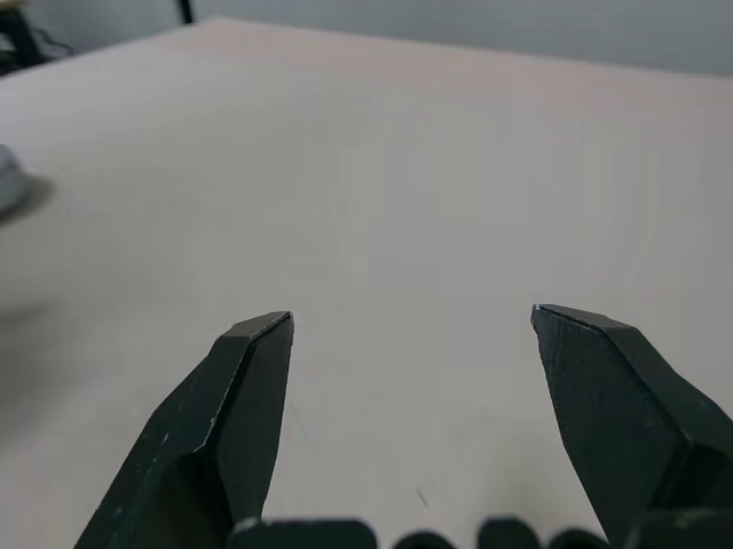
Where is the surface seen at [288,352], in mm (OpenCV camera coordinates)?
(-16, 17, 97)

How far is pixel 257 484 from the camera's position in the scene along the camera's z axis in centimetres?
7.3

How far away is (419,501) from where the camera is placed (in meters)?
0.142

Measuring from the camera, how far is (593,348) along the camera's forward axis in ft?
0.260

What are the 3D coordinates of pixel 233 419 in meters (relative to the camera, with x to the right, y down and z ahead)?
(-0.019, 0.021, 0.066)

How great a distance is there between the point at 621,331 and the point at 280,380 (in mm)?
63

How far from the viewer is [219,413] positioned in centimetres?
6.3

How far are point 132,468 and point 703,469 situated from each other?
0.076m

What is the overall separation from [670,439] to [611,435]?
1.2 cm

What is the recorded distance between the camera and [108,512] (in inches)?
2.13

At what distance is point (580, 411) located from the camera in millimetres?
83

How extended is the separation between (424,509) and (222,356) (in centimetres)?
9.9

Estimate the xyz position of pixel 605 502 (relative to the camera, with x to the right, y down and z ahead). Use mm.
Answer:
(40, 38, 75)

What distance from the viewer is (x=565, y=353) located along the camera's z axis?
89 millimetres

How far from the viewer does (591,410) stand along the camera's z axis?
79mm

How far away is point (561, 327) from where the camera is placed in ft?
0.299
